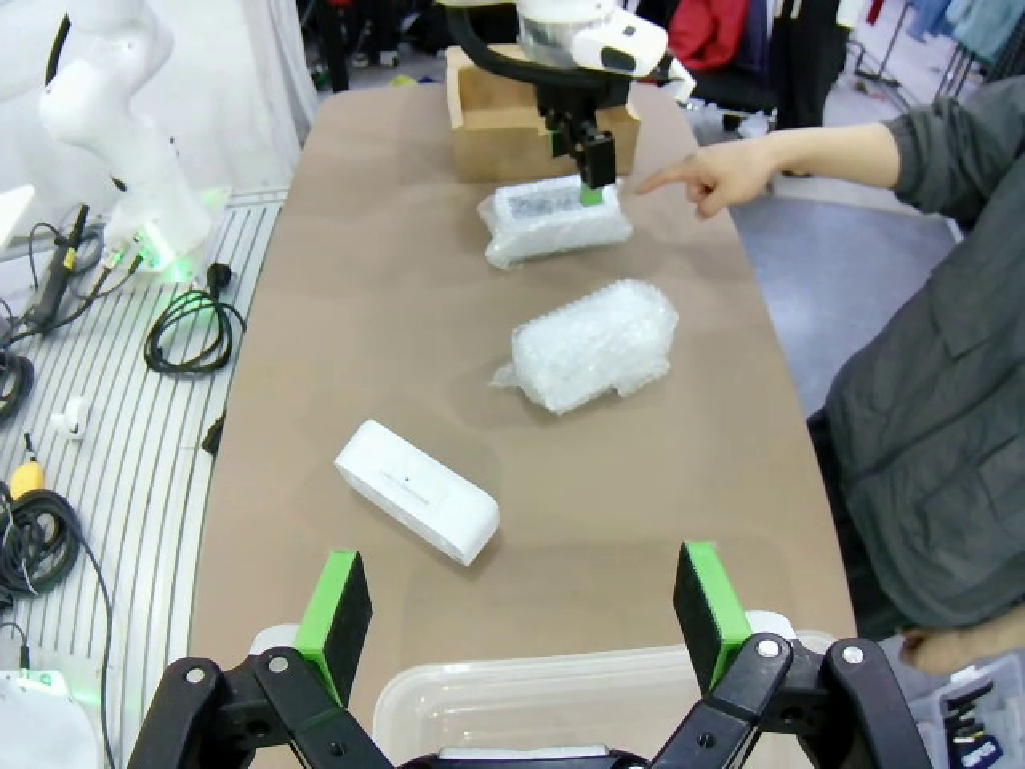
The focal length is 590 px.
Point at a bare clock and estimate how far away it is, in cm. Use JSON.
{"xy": [418, 492], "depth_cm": 43.9}
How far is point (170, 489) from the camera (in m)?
0.645
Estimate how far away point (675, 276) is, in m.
0.660
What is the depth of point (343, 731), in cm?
7.9
